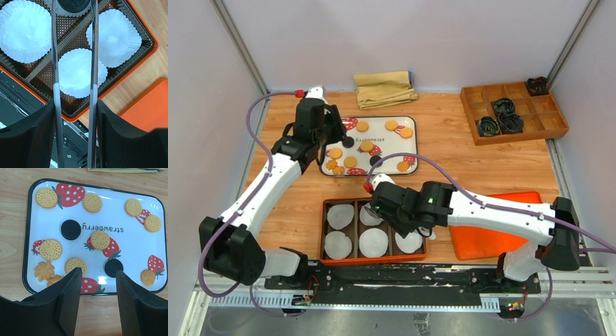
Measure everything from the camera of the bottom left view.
Tell me how wide the strawberry tray seen at (136, 248) is. Give it in cm. Format: JSON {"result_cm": 36.1}
